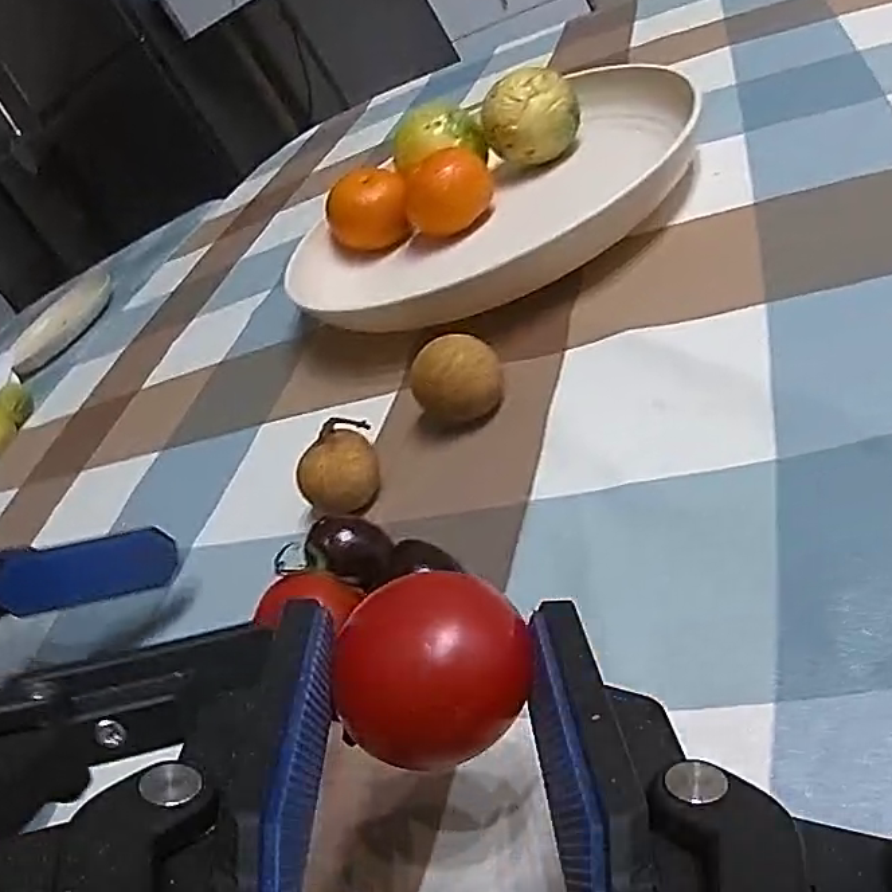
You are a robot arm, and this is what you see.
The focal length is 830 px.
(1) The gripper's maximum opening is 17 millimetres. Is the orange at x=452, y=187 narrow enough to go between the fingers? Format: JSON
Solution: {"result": false}
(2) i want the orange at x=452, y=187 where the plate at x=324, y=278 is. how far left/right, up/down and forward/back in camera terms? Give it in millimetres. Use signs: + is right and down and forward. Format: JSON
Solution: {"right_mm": -59, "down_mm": 37, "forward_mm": 25}
